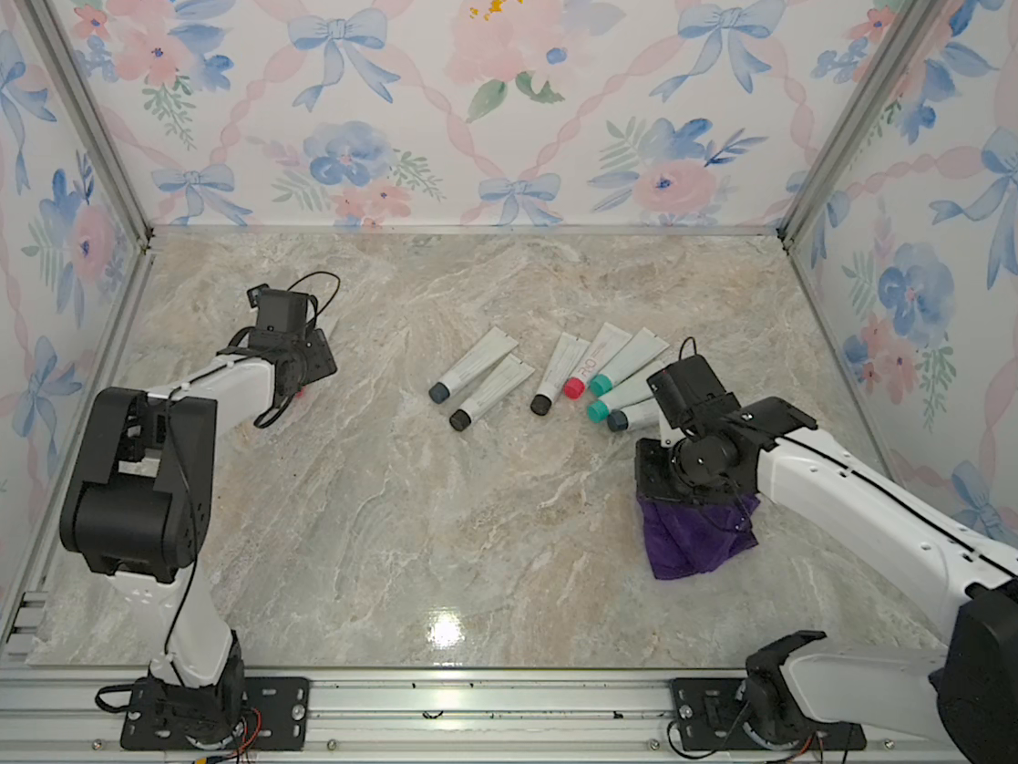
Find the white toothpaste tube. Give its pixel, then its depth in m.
(644, 344), 1.071 m
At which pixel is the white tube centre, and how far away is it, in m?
(498, 345), 1.075 m
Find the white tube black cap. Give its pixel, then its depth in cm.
(542, 401), 98.7 cm
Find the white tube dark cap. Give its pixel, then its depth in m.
(513, 372), 1.035 m
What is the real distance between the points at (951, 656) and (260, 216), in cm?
111.2
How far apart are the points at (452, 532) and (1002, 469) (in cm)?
67.3
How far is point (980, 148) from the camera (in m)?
0.85
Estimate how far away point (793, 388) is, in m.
1.03
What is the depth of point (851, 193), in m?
1.11
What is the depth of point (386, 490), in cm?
92.3
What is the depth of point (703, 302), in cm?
113.3
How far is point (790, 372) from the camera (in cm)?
104.5
